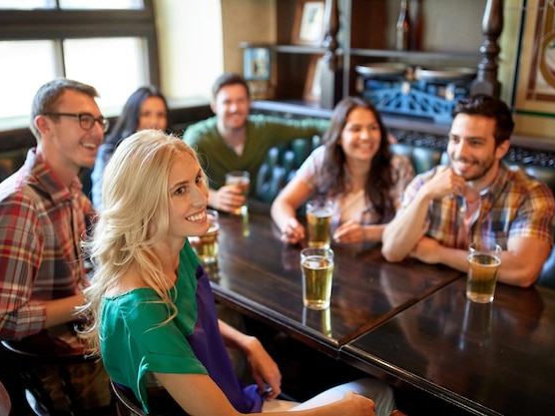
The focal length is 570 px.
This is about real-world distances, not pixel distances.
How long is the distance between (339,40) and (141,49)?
4.53 feet

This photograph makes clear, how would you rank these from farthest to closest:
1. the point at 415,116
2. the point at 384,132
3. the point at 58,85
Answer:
the point at 415,116
the point at 384,132
the point at 58,85

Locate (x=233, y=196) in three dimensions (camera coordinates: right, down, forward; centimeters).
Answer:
(-19, -5, 247)

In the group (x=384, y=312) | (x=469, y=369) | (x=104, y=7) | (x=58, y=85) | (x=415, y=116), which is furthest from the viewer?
(x=104, y=7)

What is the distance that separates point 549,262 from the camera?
2.27m

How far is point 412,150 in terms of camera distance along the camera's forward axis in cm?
265

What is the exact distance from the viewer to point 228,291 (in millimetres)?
1768

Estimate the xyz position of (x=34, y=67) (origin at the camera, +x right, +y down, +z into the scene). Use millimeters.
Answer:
(-1447, -838, 3389)

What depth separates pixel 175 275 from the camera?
4.61 ft

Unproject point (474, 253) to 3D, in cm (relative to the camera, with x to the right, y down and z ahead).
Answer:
(58, 14, 168)

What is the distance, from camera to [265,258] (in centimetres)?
202

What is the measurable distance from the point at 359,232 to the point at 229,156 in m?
1.18

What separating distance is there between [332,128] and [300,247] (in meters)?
0.64

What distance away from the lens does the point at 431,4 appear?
10.0 feet

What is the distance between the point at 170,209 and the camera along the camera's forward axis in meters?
1.29

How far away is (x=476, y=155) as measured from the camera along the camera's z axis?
1.93 meters

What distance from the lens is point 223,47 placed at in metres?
3.65

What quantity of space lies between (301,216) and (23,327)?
123cm

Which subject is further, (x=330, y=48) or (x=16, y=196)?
(x=330, y=48)

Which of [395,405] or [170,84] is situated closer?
[395,405]

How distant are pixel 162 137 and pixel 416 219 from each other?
3.28ft

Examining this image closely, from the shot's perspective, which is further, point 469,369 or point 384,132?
point 384,132

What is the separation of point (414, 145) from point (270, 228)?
3.01 feet
